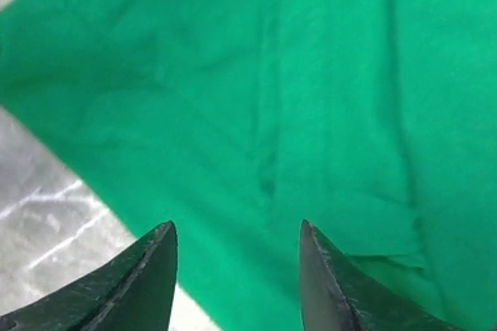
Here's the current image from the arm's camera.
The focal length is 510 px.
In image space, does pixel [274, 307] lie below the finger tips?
yes

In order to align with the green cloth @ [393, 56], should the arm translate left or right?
right

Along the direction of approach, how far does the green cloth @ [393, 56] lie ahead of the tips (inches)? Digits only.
3

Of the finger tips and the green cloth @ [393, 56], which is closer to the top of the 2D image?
the green cloth @ [393, 56]

